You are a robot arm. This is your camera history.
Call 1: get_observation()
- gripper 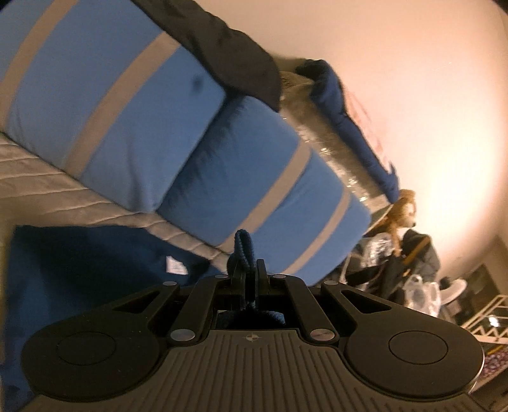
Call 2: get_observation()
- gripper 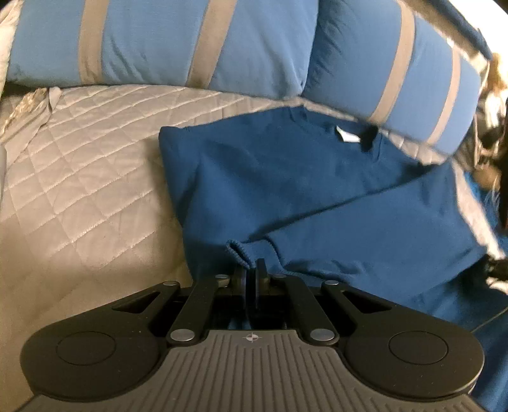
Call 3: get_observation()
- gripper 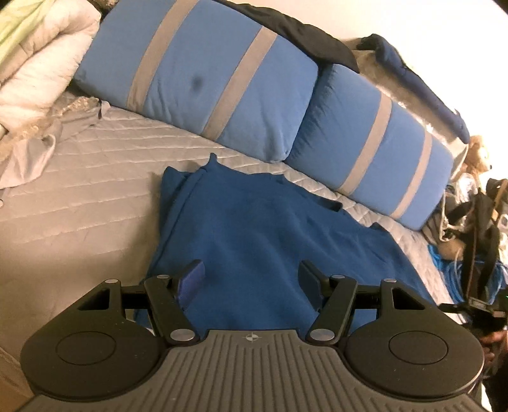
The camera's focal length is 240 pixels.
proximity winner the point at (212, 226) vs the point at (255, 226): The point at (212, 226)
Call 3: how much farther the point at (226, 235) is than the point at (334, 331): 201 mm
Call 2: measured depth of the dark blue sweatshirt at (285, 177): 237 mm
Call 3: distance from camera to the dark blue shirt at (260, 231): 295 mm
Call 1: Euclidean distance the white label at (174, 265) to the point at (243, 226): 167 mm
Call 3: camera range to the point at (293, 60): 449 mm
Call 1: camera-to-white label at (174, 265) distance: 401 mm
